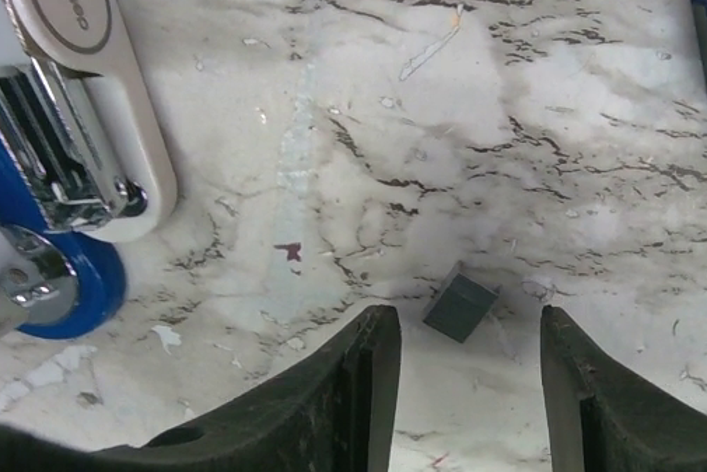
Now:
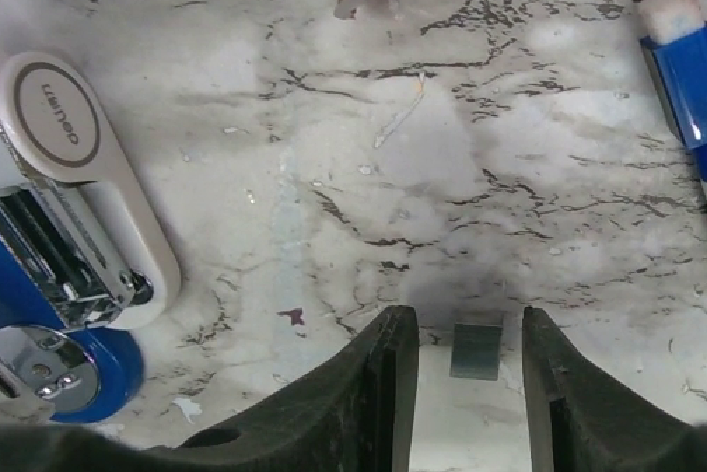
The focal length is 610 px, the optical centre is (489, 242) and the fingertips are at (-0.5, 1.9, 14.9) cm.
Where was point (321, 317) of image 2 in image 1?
[319, 255]
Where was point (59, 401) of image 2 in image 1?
[32, 310]
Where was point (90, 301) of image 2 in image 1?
[78, 205]
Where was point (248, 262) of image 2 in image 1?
[250, 187]
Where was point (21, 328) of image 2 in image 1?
[1, 228]
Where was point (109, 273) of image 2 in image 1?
[103, 177]
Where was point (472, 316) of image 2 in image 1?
[476, 272]
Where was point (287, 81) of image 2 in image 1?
out of view
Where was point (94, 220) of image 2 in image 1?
[94, 117]
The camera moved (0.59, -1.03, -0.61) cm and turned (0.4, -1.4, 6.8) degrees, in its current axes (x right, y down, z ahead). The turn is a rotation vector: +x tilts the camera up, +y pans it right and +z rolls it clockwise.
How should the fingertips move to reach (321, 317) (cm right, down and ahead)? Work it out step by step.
Same point in image 1: (319, 255)
Lens distortion: small
Corrected for the turn = (319, 255) rotated by (-0.4, 1.4, -6.8) degrees = (338, 278)
Parallax in y = 278 − 317 = -39 px
Pixels from centre = 278 − 242 = 36 px
Depth = (focal length × move down − pixels from centre × move ahead) ÷ parallax = (610 × (-1.03) − 36 × (-0.61)) ÷ (-39) = (-628.3 − (-21.96)) ÷ (-39) = -606.34 ÷ (-39) = 15.5 cm
Right of the camera = (x − centre x) × depth ÷ focal length = (321 − 489) × 15.5 ÷ 610 = -4.3 cm
Down from the camera = (y − centre y) × depth ÷ focal length = (317 − 242) × 15.5 ÷ 610 = 1.9 cm
From the fingertips = (right, down, depth) − fingertips = (-4.3, 1.9, 15.5) − (-0.5, 1.9, 14.9) = (-3.8, 0.0, 0.6) cm
Between the fingers? maybe
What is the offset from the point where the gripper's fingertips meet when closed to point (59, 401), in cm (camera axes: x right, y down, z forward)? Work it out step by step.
Same point in image 1: (32, 310)
Lens distortion: small
Corrected for the turn = (32, 310) rotated by (-0.4, 1.4, -6.8) degrees = (66, 365)
Parallax in y = 365 − 401 = -36 px
Pixels from centre = 365 − 242 = 123 px
Depth = (focal length × move down − pixels from centre × move ahead) ÷ parallax = (610 × (-1.03) − 123 × (-0.61)) ÷ (-36) = (-628.3 − (-75.03)) ÷ (-36) = -553.27 ÷ (-36) = 15.4 cm
Right of the camera ≈ -11.0 cm
Down from the camera ≈ 4.1 cm
From the fingertips = (right, down, depth) − fingertips = (-11.0, 4.1, 15.4) − (-0.5, 1.9, 14.9) = (-10.5, 2.2, 0.5) cm
Between the fingers? no
